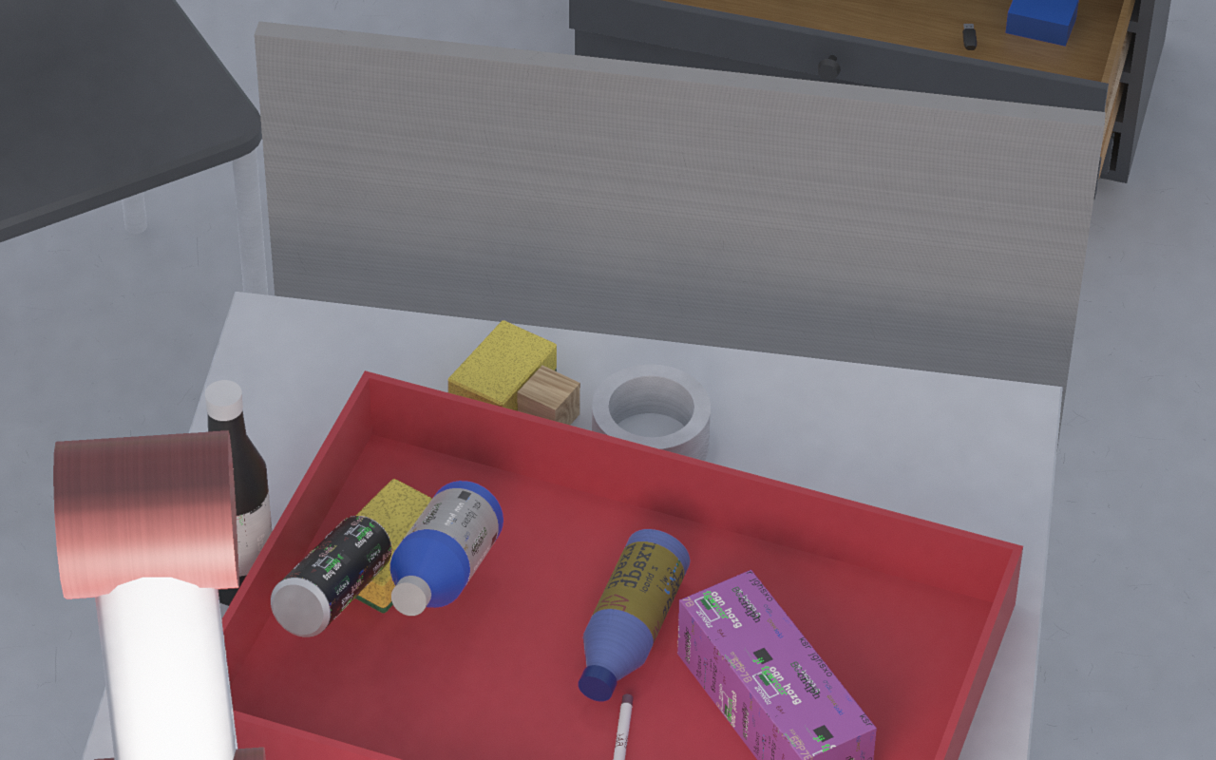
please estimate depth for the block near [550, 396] 3.17 m
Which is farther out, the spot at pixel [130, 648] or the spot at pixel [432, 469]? the spot at pixel [432, 469]
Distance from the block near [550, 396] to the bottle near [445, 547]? 0.28 m
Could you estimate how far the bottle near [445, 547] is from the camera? 2.93 m
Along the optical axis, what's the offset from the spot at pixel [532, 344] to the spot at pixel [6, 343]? 1.13 m
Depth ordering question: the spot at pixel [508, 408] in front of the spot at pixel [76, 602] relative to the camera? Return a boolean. true
